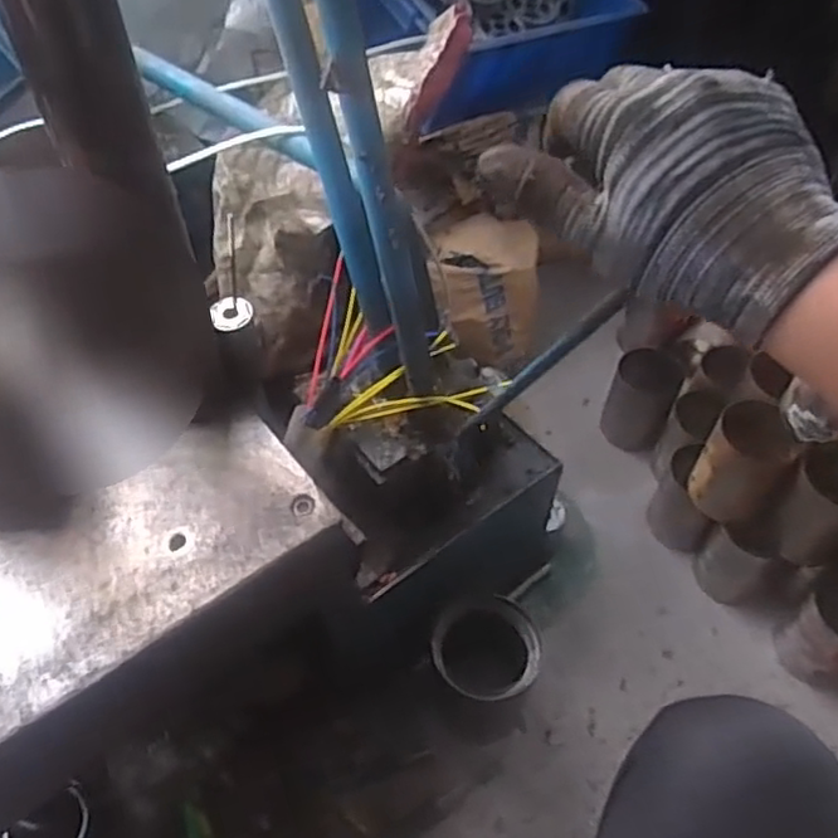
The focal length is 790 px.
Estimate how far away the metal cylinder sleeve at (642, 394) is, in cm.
115.8
